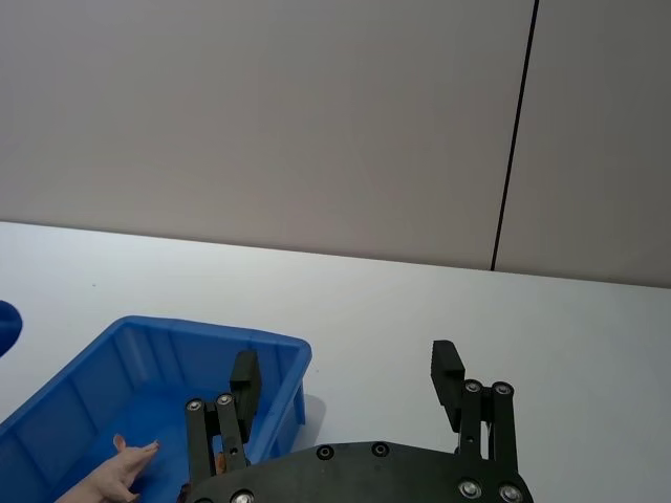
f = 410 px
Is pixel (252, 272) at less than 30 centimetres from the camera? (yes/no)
no
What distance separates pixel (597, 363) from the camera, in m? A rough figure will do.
0.39 metres
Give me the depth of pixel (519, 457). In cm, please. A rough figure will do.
31 centimetres
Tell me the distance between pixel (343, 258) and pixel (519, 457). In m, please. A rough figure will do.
0.33 metres
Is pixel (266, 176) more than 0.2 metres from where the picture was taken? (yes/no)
yes
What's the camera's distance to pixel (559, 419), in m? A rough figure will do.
0.34 metres
